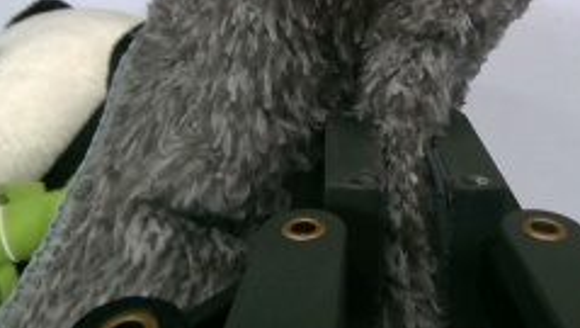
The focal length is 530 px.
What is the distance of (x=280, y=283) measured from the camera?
6.4 centimetres

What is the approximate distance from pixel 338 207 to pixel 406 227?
0.013 meters

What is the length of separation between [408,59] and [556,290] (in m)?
0.050

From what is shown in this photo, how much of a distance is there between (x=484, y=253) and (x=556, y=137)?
0.555ft

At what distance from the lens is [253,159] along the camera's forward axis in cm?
9.6

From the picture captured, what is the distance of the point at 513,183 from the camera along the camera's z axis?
8.60 inches

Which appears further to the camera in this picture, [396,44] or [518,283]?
[396,44]

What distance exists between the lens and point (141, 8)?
0.362m

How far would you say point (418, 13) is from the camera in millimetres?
98

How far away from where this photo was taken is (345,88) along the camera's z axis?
0.105 m

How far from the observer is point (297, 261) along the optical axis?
6.8 centimetres

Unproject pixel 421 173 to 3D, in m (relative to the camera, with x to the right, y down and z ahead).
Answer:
(0.022, 0.002, 0.087)

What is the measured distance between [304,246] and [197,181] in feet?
0.107

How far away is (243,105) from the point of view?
0.315ft

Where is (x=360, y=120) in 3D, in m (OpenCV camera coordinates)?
(0.013, -0.008, 0.097)

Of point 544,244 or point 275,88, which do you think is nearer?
point 544,244

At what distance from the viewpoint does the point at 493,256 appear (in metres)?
0.073

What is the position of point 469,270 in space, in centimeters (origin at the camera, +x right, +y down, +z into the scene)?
(2.7, 1.6, 7.9)

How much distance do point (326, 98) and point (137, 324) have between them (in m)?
0.057

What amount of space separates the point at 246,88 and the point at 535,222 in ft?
0.175
